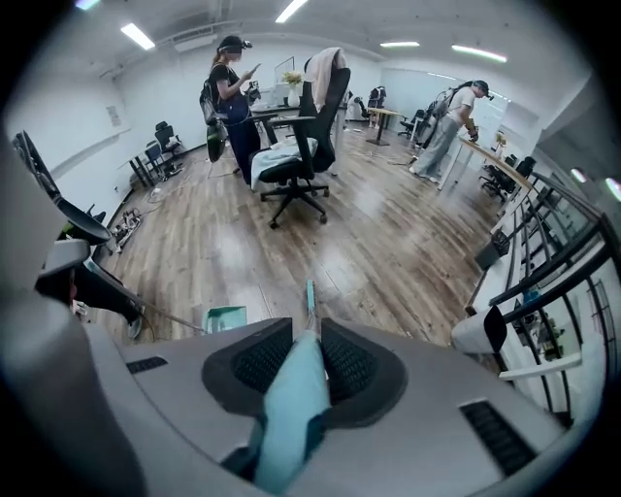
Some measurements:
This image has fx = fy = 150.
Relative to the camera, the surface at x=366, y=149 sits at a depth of 239 cm.
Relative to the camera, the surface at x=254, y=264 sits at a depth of 95 cm.
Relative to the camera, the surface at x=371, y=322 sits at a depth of 71 cm.
